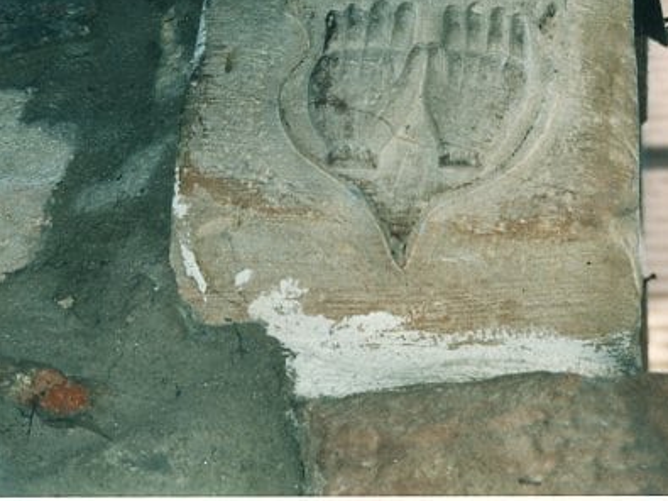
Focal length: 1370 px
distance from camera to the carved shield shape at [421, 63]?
Its depth is about 118.4 centimeters.
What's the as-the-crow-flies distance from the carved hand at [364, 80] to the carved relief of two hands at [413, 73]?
I get 4.3 centimeters.
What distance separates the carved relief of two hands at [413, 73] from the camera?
Somewhere near 118.1 centimeters.
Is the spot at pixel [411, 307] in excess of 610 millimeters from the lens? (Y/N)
Y
